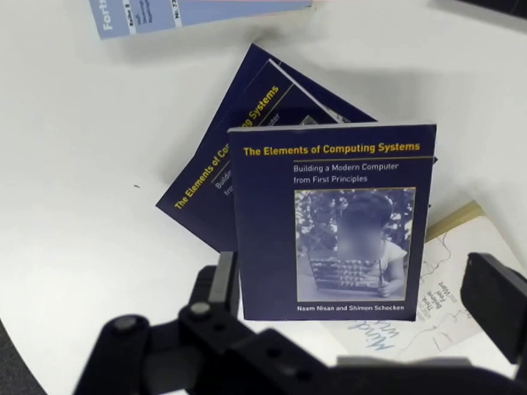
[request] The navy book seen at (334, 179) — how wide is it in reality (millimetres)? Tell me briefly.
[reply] For the navy book seen at (334, 179), the width is 199mm.
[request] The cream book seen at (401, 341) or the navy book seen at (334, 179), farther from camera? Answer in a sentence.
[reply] Of the cream book seen at (401, 341) and the navy book seen at (334, 179), the one farther from the camera is the cream book.
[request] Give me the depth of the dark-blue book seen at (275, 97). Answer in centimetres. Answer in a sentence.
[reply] Measured from the camera, the dark-blue book seen at (275, 97) is 40.8cm away.
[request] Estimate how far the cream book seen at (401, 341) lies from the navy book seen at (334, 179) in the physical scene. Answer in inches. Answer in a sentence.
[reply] The segment joining the navy book seen at (334, 179) and the cream book seen at (401, 341) has a length of 9.9in.
